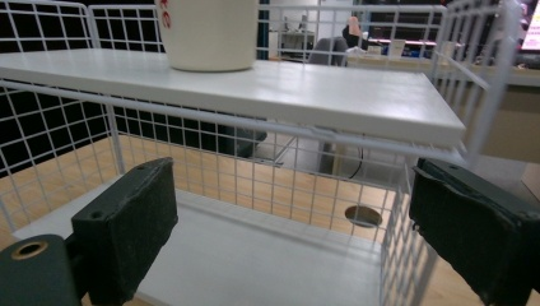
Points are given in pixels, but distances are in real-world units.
Point (369, 287) and point (251, 50): distance?
=> Roughly 23.3 cm
Report the depth value at point (293, 235).
=> Roughly 31.2 cm
Now determine: point (139, 86) or the cup @ (208, 32), which is farther from the camera?
=> The cup @ (208, 32)
Compute the depth of point (335, 244) in camera coordinates.
=> Roughly 30.2 cm
Tell me the distance from the viewpoint to point (247, 233).
=> Roughly 31.4 cm
Next: point (251, 50) or point (448, 290), which is closer to the camera?
=> Point (251, 50)
From the camera, how far is point (369, 287)?
=> Roughly 25.5 cm
